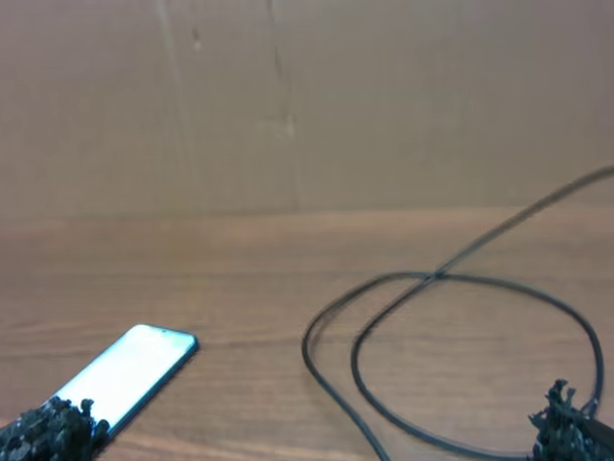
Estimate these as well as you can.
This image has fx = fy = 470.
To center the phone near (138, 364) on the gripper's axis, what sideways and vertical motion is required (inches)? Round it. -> Go 6 inches left and 7 inches down.
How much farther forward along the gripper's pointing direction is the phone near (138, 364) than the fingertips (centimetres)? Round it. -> 24 centimetres or so.
